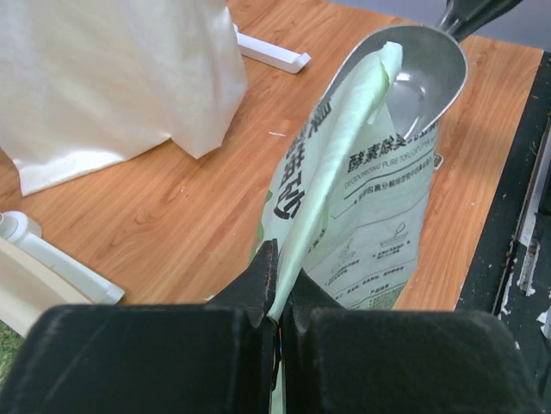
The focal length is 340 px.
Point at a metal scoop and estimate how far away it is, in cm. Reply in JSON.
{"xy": [431, 79], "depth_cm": 24.3}
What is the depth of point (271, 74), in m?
0.572
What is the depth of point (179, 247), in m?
0.402
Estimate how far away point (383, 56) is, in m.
0.138
